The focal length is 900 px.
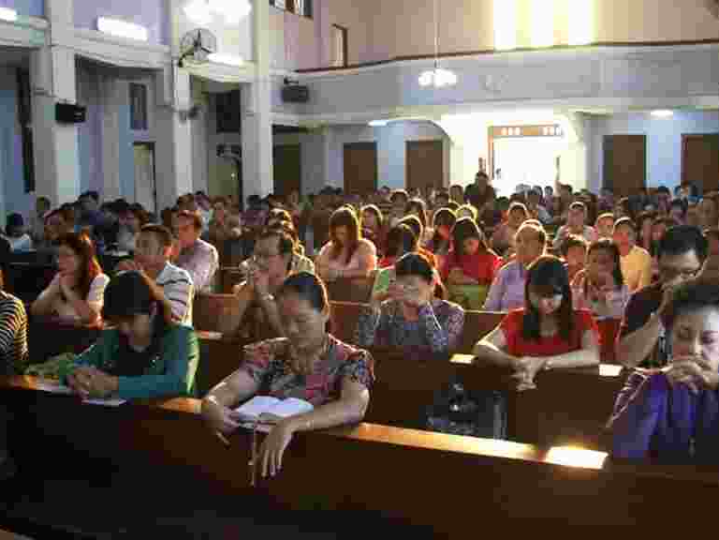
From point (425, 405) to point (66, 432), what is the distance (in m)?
1.55

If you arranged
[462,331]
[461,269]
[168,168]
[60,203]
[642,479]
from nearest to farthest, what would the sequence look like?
1. [642,479]
2. [462,331]
3. [461,269]
4. [60,203]
5. [168,168]

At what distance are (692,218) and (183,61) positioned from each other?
844 cm

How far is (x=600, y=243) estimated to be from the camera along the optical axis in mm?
5345

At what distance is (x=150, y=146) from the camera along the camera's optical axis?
1719cm

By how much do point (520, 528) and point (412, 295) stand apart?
192cm

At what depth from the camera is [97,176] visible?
15808 mm

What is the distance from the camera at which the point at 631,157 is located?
18461 mm

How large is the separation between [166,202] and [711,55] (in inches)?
380

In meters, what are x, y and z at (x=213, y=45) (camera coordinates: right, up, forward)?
(-2.32, 3.57, 14.36)

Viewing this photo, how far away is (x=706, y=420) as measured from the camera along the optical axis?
2.54m

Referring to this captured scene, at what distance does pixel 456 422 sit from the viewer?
3652mm

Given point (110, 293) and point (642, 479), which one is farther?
point (110, 293)

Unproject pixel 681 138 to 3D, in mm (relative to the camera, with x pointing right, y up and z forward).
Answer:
(6492, 2655, 18057)

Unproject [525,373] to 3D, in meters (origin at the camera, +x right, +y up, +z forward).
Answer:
(0.67, -0.42, 3.60)

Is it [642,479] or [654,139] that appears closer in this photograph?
[642,479]

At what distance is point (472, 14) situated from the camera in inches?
848

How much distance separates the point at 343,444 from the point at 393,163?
18031mm

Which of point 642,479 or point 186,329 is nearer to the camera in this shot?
point 642,479

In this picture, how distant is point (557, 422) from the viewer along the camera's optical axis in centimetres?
375

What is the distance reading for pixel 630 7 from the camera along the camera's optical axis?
65.4 ft

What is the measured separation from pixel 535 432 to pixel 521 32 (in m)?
18.7

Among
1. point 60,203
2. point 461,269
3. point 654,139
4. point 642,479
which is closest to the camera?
point 642,479
